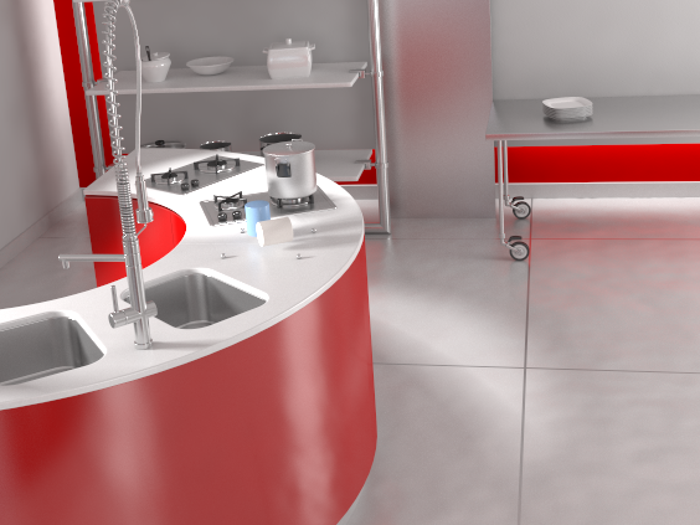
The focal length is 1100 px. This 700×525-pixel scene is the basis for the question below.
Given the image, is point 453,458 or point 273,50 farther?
point 273,50

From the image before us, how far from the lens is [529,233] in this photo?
6038 millimetres

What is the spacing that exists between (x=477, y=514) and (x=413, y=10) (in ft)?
10.3

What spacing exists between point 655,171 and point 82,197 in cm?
356

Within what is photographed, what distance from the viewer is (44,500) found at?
9.12ft

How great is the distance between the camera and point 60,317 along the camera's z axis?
10.4ft

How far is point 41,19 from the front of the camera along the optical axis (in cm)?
649

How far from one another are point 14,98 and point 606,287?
3416mm

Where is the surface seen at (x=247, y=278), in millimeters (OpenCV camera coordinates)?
(-309, 48, 3313)

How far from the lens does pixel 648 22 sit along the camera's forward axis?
5838 mm

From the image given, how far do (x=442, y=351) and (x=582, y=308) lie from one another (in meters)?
0.76

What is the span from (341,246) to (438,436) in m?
0.98

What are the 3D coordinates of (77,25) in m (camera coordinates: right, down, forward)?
(-1.52, -1.32, 6.00)

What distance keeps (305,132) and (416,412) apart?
2.52m

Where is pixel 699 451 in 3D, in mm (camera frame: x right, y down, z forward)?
(1201, 645, 3956)

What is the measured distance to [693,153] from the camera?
6.36 metres

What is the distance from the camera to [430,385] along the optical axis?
4.50 metres

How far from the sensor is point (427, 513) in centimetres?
369

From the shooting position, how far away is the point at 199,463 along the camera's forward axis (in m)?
2.96

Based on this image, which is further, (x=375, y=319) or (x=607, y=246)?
(x=607, y=246)

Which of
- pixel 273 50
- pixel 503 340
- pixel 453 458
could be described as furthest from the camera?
pixel 273 50

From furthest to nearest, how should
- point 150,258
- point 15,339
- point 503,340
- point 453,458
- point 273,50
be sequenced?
point 273,50 → point 503,340 → point 150,258 → point 453,458 → point 15,339

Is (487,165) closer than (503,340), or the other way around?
(503,340)
